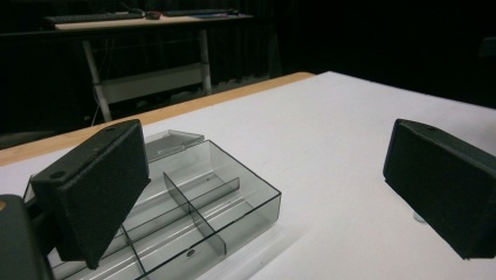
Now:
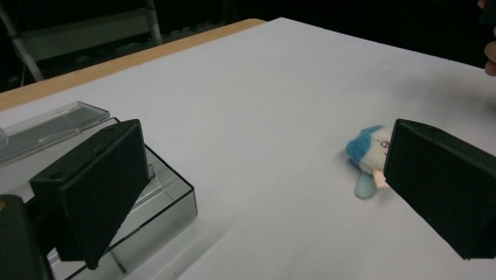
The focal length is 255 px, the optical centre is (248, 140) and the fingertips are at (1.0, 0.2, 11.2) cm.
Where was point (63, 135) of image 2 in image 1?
[174, 150]
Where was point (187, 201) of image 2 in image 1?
[271, 205]
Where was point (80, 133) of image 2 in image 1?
[185, 149]
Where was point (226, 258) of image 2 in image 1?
[303, 256]
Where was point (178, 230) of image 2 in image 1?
[260, 231]
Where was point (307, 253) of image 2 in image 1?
[374, 260]
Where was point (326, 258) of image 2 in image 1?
[393, 266]
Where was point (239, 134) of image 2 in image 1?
[303, 163]
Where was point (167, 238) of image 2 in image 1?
[253, 235]
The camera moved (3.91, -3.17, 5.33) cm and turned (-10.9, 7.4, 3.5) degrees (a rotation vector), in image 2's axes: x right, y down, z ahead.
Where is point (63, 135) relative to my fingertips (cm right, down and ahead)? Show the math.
Match in image 1: (174, 150)
Lens distortion: small
Without the rotation = (174, 150) rotated by (10.9, -7.4, -3.5) degrees = (135, 106)
Parallax in x = 135 - 63 = 72 px
Pixels from centre = 135 - 248 = -113 px
Depth = (focal length * move right - pixels from centre * move ahead) / parallax = (255 * 3.91 - (-113) * 5.33) / 72 = (997.05 - (-602.29)) / 72 = 1599.34 / 72 = 22.2 cm
Right of the camera: about -16.3 cm
Down from the camera: about -0.4 cm
From the fingertips = (right, down, depth) - fingertips = (-16.3, -0.4, 22.2) - (1.0, 0.2, 11.2) = (-17.3, -0.6, 11.0) cm
Between the fingers? no
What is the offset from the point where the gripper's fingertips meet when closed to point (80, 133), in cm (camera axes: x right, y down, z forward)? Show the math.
Match in image 1: (185, 149)
Lens distortion: small
Without the rotation = (185, 149) rotated by (10.9, -7.4, -3.5) degrees = (147, 105)
Parallax in x = 147 - 80 = 67 px
Pixels from centre = 147 - 248 = -101 px
Depth = (focal length * move right - pixels from centre * move ahead) / parallax = (255 * 3.91 - (-101) * 5.33) / 67 = (997.05 - (-538.33)) / 67 = 1535.38 / 67 = 22.9 cm
Right of the camera = (x - centre x) * depth / focal length = (80 - 248) * 22.9 / 255 = -15.1 cm
Down from the camera = (y - centre y) * depth / focal length = (133 - 140) * 22.9 / 255 = -0.6 cm
From the fingertips = (right, down, depth) - fingertips = (-15.1, -0.6, 22.9) - (1.0, 0.2, 11.2) = (-16.1, -0.8, 11.7) cm
Between the fingers? no
